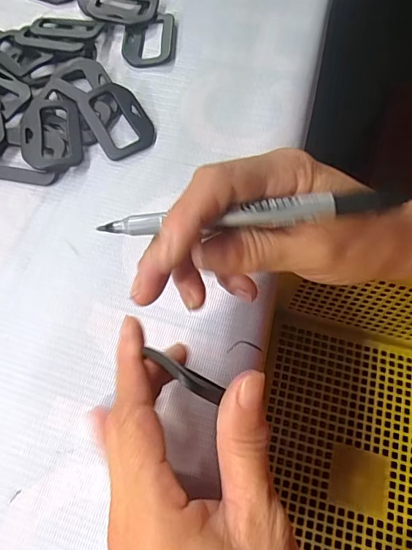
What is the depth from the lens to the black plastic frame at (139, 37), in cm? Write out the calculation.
Edge pixels: (122, 41), (177, 41)
Actual span parallel to the image plane ≈ 4.6 cm
Span in pixels = 177 - 122 = 55 px
Focal length ≈ 430 px
Distance from the camera = focal length · actual span / span in pixels = 430 · 4.6 / 55 = 36.0 cm
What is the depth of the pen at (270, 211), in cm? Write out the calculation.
Edge pixels: (102, 231), (403, 198)
Actual span parallel to the image plane ≈ 12.5 cm
Span in pixels = √((403 - 102)² + (231 - 198)²) = 303 px
Distance from the camera = focal length · actual span / span in pixels = 430 · 12.5 / 303 = 17.7 cm
